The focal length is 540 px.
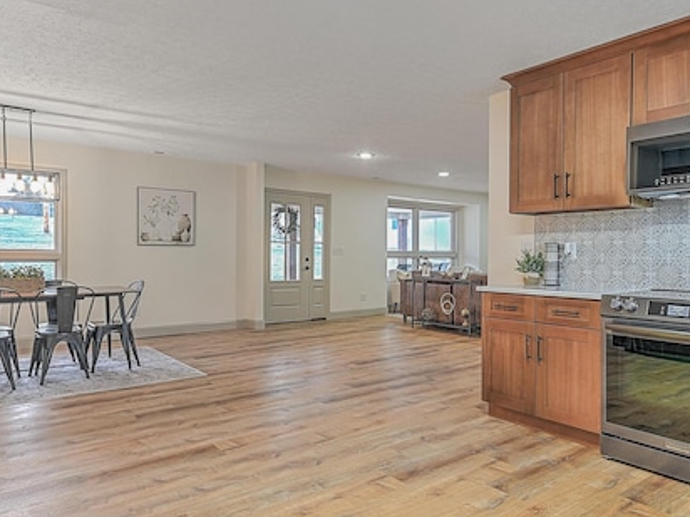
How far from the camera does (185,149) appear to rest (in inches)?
276

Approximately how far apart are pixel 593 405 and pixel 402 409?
137cm

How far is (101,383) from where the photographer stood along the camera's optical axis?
471cm

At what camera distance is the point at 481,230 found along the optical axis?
11.7m

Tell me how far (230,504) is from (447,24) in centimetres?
277

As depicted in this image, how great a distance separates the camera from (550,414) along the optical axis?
3.32m

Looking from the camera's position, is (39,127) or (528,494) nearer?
(528,494)

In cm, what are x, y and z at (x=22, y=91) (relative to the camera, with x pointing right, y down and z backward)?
(-264, -137, -447)

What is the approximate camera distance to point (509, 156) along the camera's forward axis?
3.91 metres

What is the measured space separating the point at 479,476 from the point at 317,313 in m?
6.45

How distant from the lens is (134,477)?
9.09ft

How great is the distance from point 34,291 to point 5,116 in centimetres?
182

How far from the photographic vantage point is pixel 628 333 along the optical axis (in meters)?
2.87

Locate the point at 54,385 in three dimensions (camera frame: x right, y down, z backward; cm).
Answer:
(-247, 108, -464)

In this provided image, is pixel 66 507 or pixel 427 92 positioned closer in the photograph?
pixel 66 507

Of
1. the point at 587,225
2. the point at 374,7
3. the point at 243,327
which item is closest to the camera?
the point at 374,7

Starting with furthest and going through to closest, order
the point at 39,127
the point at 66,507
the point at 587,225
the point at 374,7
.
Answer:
the point at 39,127 > the point at 587,225 > the point at 374,7 > the point at 66,507

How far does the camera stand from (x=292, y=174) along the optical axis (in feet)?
28.7

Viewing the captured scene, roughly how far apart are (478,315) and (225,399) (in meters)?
4.22

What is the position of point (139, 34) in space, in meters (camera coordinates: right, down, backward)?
(-1.23, -1.35, -3.27)

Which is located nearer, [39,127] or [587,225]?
[587,225]

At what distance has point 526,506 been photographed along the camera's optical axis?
7.97 feet

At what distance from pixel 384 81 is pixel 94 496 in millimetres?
3284
